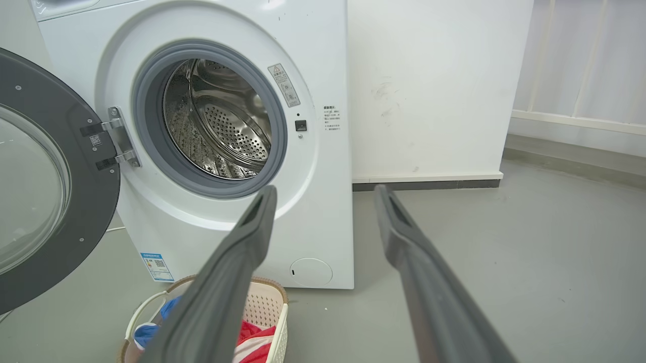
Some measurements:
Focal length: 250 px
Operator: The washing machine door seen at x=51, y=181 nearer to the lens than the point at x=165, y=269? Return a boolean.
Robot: True
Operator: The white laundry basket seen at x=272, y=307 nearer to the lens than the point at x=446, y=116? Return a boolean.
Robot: True
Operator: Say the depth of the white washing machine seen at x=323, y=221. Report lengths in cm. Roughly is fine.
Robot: 59 cm.
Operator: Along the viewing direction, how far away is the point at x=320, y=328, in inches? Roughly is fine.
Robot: 25 in.
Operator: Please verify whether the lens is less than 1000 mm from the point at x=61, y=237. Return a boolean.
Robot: True
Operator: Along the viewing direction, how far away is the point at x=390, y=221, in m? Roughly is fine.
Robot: 0.09 m.
